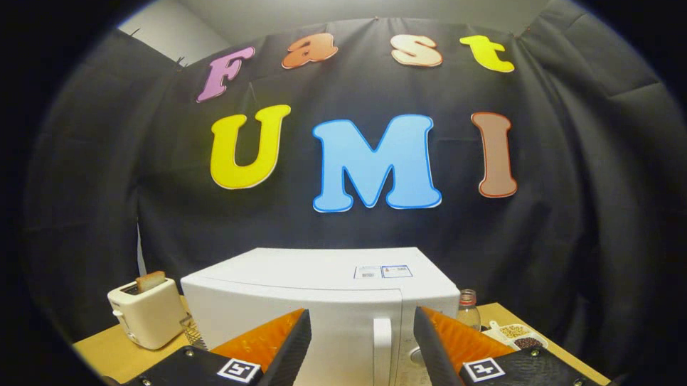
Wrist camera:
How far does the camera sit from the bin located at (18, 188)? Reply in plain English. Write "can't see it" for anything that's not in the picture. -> can't see it
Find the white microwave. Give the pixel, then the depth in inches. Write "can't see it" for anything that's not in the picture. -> (323, 311), 9.6 inches
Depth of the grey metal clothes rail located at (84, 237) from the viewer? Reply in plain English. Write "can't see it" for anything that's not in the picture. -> can't see it
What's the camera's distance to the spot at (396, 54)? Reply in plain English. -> Maybe 26.9 inches.
